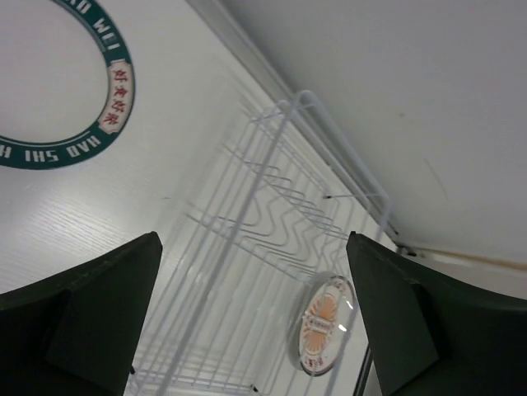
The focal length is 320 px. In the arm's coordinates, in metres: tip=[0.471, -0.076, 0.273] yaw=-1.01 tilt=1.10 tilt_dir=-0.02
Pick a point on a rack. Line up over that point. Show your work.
Rack: pixel (257, 239)
Where the gripper would land: (72, 212)
Gap right in the image ≈ 0.262 m
Gap up in the image ≈ -0.060 m
Image right, in the arm's axes = (cos(yaw), sin(yaw)) = (cos(-1.01), sin(-1.01)) = (0.532, -0.847)
Image up, in the arm's axes = (-sin(yaw), cos(yaw)) = (0.847, 0.532)
Move = gap right × image right + gap up × image up = 0.262 × (0.532, -0.847) + (-0.060) × (0.847, 0.532) = (0.089, -0.254) m
Target = tip + move = (0.471, -0.076) + (0.089, -0.254) = (0.560, -0.330) m
Distance to move = √(0.089² + (-0.254)²) = 0.269 m
Lined up before the move (within 0.02 m)? 0.269 ≥ 0.02, so no
